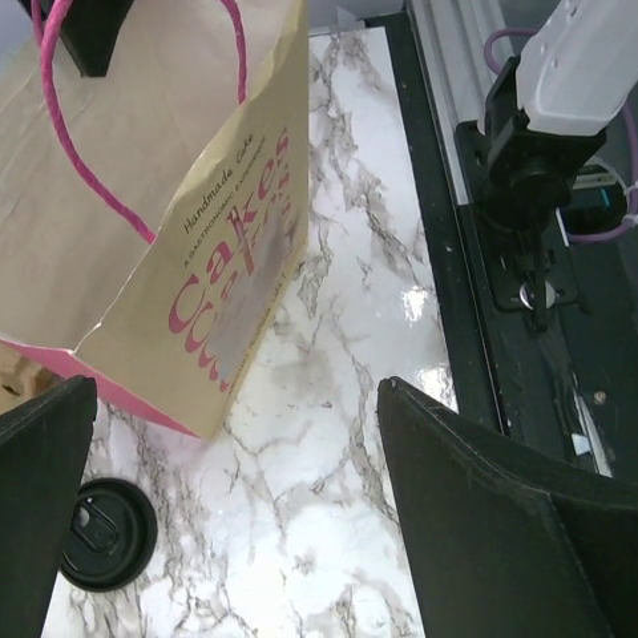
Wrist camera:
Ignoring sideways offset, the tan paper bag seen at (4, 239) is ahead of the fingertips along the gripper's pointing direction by 146 millimetres.
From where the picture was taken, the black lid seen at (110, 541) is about 418 millimetres away.
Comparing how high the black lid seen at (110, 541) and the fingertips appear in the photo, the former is lower.
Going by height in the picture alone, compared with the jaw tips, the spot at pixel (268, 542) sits lower.
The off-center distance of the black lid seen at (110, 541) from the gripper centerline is 112 millimetres to the left.
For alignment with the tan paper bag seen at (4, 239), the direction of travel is left.
